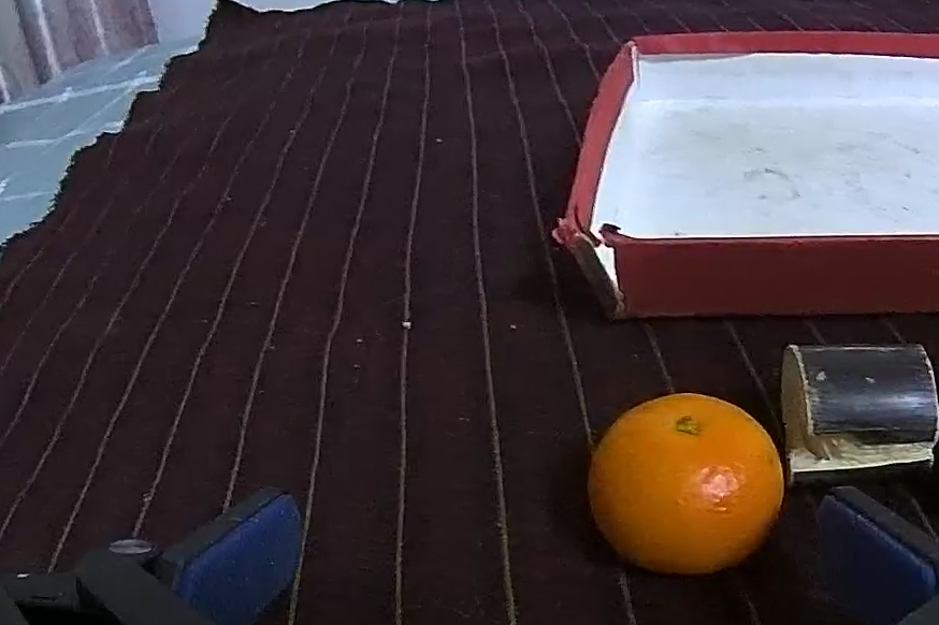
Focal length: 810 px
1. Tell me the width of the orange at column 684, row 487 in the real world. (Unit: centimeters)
Best guess: 4.1 centimeters.
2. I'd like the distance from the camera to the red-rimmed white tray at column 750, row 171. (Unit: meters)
It's roughly 0.320 meters from the lens.
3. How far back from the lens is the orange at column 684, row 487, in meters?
It's about 0.155 meters away.
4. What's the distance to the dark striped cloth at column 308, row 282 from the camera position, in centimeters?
It's 28.4 centimeters away.
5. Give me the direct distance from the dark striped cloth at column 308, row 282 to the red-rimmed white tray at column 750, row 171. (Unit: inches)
Somewhere around 7.1 inches.
